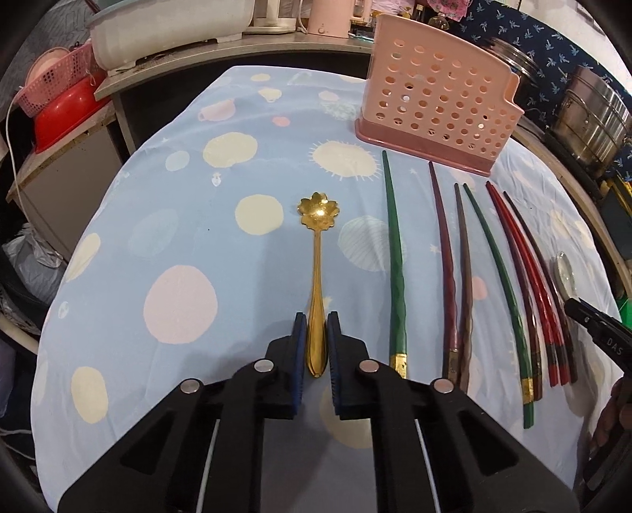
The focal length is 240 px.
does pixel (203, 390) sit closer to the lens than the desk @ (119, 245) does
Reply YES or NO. YES
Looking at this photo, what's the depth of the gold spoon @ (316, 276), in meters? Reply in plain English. The camera is 0.145m from the gold spoon @ (316, 276).
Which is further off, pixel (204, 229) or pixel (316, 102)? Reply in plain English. Pixel (316, 102) is the more distant one.
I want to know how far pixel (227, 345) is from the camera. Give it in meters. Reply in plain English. The depth is 0.114m.
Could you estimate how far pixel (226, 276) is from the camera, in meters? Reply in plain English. Its depth is about 0.136m.
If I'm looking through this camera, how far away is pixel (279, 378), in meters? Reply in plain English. About 0.076m from the camera.
